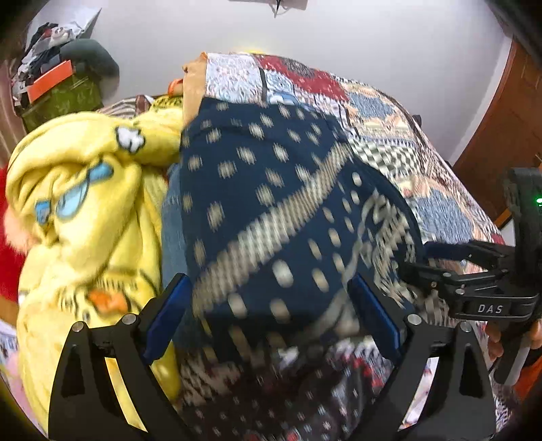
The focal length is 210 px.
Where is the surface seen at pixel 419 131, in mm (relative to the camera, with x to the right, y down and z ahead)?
(476, -280, 500)

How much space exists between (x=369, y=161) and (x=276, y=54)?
40.99 inches

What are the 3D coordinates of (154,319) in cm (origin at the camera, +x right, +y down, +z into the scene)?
(-4.6, 3.9, 6.5)

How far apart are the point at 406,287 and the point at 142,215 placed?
0.844 feet

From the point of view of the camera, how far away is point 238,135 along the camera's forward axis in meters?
0.138

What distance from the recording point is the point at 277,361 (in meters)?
0.154

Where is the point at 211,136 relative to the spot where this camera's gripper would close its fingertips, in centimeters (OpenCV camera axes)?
(-4.3, -9.4, 0.6)

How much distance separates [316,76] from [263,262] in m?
0.541

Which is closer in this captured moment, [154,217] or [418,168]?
[154,217]

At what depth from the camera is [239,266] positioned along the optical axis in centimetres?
9.6

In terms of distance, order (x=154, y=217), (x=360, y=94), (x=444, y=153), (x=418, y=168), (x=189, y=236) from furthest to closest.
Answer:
1. (x=444, y=153)
2. (x=360, y=94)
3. (x=418, y=168)
4. (x=154, y=217)
5. (x=189, y=236)

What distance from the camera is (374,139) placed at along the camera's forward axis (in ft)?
1.166

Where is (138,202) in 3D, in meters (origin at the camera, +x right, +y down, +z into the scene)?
(-0.136, -0.017, 0.180)

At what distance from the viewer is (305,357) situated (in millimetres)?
153

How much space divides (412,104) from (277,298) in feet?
5.771

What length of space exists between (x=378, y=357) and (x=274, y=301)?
0.478 feet

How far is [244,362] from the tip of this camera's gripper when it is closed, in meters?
0.103

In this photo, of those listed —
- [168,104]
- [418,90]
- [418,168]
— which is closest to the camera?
[168,104]

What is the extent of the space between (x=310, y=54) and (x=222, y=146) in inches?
48.22

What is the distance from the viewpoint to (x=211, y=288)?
9.4 centimetres

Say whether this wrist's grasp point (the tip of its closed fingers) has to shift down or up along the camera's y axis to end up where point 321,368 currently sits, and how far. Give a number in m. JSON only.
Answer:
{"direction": "down", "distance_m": 0.097}

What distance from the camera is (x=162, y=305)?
7.3 cm

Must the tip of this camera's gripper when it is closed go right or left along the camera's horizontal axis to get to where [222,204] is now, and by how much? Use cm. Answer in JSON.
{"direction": "left", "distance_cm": 2.6}

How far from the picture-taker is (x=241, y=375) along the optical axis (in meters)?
0.145

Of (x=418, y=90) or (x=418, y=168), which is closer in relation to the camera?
(x=418, y=168)

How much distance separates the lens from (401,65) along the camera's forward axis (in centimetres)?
89.6

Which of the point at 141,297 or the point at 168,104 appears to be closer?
the point at 141,297
